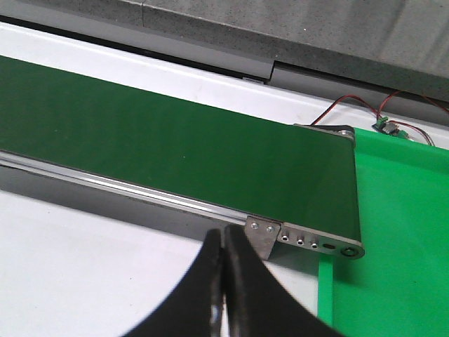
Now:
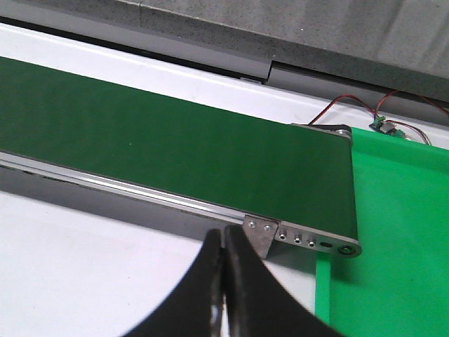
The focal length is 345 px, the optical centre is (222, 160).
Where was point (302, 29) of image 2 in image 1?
[304, 29]
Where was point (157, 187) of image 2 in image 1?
[157, 187]
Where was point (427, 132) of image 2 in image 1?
[430, 132]
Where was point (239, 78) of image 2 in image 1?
[241, 78]
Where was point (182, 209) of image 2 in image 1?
[182, 209]
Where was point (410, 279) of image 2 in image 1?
[413, 281]
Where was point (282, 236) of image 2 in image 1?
[284, 237]
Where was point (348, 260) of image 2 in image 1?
[351, 262]
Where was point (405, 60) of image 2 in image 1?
[408, 60]
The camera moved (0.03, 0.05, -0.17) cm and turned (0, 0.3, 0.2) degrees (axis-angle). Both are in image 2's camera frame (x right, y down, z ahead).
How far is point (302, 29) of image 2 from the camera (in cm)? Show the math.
In image 1: (304, 29)
Lens distortion: small
Without the rotation = (304, 29) rotated by (0, -0.3, -0.2) degrees = (302, 29)
Shift in x = 302 − 302 = 0 px, too small to triangulate
Estimated depth ≈ 56.2 cm
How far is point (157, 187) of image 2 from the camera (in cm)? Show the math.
In image 1: (157, 187)
Lens distortion: small
Without the rotation = (157, 187) rotated by (0, -0.3, -0.2) degrees = (155, 187)
Shift in x = 155 − 157 = -2 px, too small to triangulate
Estimated depth ≈ 34.1 cm
